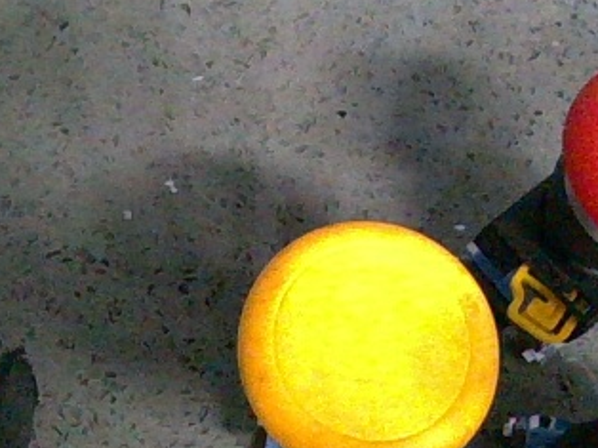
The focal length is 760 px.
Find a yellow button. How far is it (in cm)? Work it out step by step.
Location: (366, 342)
Opposite edges: (239, 352), (498, 352)
Apparent span = 498 − 239 = 259 px
True span ≈ 3.7 cm
Distance = focal length × true span / apparent span = 760 × 3.7 / 259 = 10.9 cm
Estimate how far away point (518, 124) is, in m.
0.200
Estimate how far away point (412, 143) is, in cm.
19.7
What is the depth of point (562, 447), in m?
0.141
